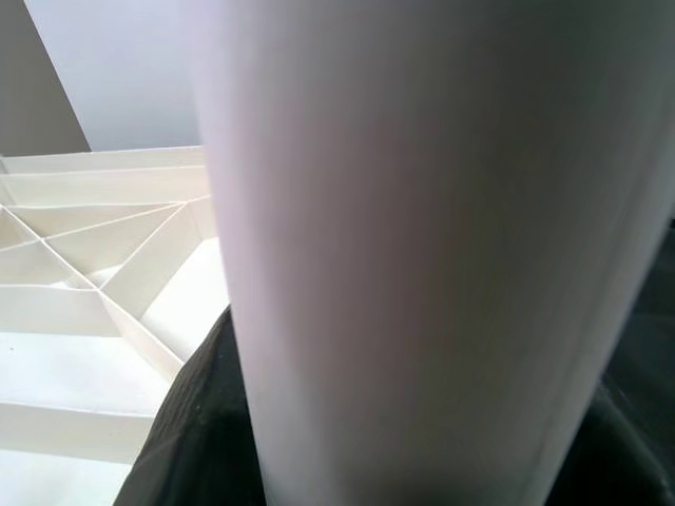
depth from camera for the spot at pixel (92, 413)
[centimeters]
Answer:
16.9 cm
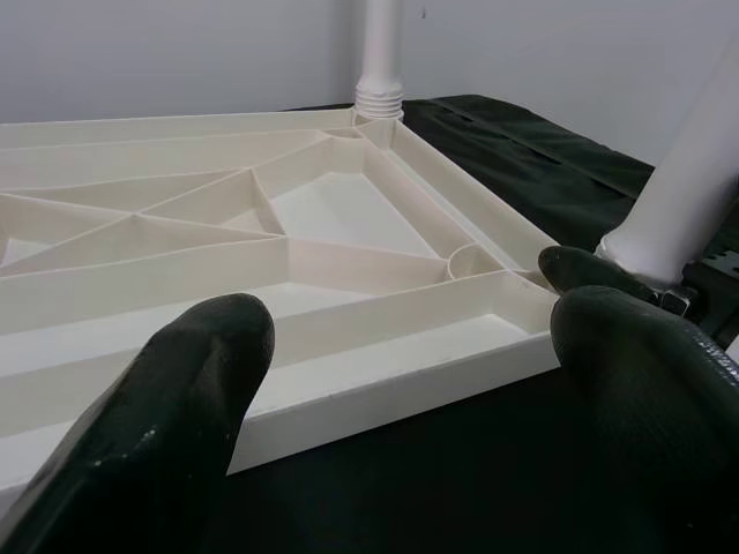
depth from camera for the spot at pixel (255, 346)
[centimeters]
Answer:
8.9 cm
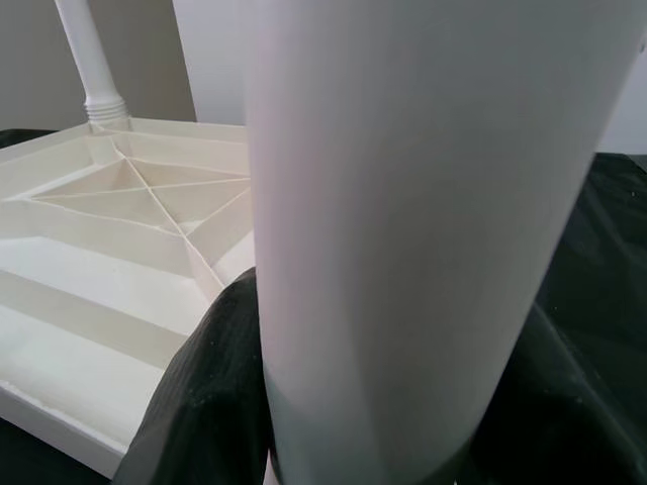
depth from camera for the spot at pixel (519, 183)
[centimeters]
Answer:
4.7 cm
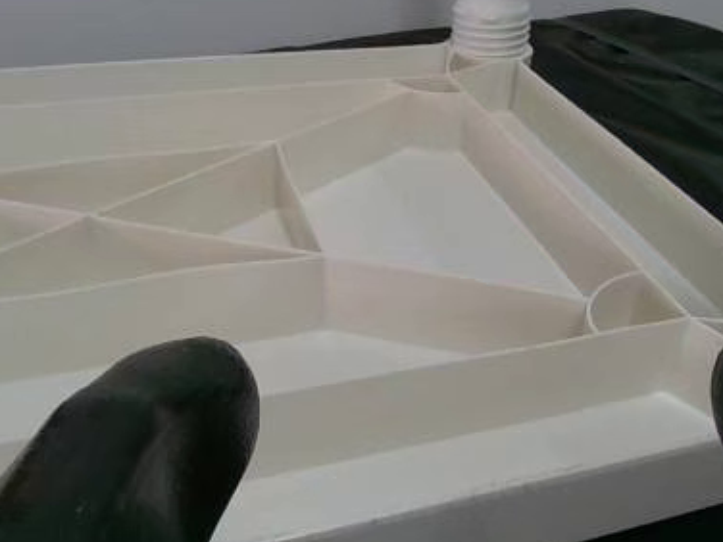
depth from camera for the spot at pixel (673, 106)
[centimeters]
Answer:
49.7 cm
